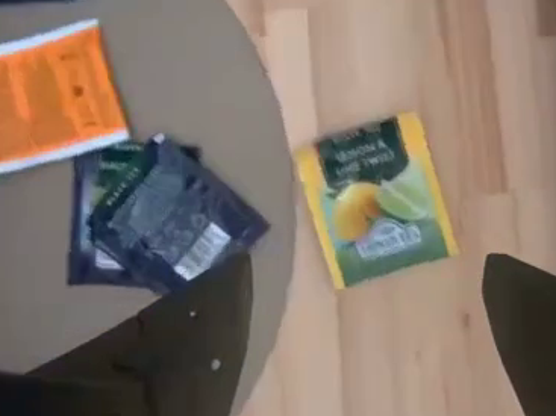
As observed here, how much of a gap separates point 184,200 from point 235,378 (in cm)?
16.7

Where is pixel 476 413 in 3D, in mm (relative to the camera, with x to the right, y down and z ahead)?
(103, 107, 247)

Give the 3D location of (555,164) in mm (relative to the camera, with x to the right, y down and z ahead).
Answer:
(141, -22, 235)

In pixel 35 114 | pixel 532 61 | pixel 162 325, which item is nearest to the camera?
pixel 162 325

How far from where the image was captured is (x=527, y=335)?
0.278 feet

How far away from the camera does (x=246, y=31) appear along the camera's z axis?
0.252 meters

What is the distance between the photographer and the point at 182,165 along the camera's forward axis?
0.254 meters

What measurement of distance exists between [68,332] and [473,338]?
21.2 cm

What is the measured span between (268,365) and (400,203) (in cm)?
10.9

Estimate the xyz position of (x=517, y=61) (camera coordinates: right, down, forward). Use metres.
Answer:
(0.121, -0.074, 0.234)

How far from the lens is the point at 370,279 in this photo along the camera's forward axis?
0.247 meters

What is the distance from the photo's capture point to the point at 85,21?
261mm

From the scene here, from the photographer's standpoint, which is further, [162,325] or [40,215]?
[40,215]

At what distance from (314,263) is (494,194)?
0.325 ft

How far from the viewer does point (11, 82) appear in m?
0.264

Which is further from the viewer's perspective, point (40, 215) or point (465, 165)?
point (40, 215)

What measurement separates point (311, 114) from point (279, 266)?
80 millimetres

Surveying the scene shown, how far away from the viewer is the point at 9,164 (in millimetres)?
264

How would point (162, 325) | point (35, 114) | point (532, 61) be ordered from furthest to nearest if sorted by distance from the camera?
point (35, 114) → point (532, 61) → point (162, 325)

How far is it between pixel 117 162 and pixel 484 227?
0.190 meters

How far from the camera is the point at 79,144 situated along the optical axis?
0.261 metres

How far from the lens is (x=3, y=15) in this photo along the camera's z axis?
267 mm

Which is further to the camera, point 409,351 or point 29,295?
point 29,295
